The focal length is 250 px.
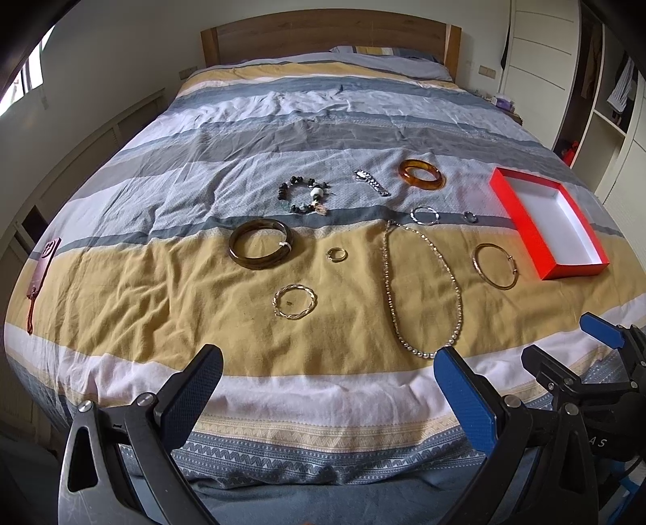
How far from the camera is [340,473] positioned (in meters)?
0.14

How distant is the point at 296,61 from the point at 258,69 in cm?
22.6

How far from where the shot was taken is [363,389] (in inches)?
7.24

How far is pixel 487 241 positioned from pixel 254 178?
35.4cm

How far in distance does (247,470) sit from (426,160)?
50.2cm

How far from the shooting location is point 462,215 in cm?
31.2

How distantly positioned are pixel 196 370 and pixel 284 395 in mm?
103

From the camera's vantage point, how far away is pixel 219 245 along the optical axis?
27.1 centimetres

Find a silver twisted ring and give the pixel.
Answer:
[416,215]

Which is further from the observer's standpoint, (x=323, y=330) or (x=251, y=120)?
(x=251, y=120)

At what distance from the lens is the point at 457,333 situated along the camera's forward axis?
211 mm

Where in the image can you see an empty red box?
(521, 218)

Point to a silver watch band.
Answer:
[372,183]

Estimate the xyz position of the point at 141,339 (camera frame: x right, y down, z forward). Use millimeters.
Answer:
(-200, 69, 206)

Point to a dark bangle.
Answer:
[258,260]

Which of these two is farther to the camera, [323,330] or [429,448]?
[323,330]

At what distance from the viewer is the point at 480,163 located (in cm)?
40.8

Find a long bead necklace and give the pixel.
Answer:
(456,288)

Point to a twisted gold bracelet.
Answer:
(311, 301)

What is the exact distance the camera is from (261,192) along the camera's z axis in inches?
13.08

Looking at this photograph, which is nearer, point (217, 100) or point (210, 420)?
point (210, 420)

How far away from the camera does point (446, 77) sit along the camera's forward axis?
1.06 m

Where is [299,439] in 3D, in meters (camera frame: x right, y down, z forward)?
(-0.021, 0.119, 0.152)
